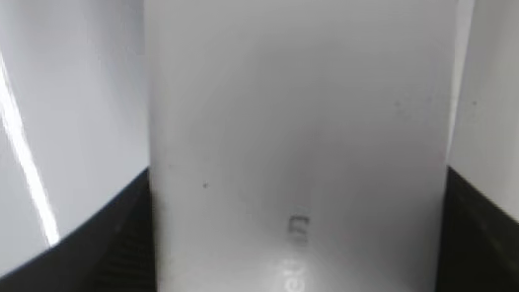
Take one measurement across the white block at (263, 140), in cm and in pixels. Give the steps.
Actual size ≈ 6.1 cm
Opposite edges: (151, 140), (446, 140)
Size in the image = 446 − 151 = 295 px
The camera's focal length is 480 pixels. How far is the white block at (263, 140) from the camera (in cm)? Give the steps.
Depth = focal length × actual size ÷ size in the image = 480 × 6.1 ÷ 295 = 9.9 cm
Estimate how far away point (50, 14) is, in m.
0.130
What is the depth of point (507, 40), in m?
0.142
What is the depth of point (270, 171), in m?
0.100
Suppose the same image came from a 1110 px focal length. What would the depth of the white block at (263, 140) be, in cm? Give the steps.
Depth = focal length × actual size ÷ size in the image = 1110 × 6.1 ÷ 295 = 23.0 cm
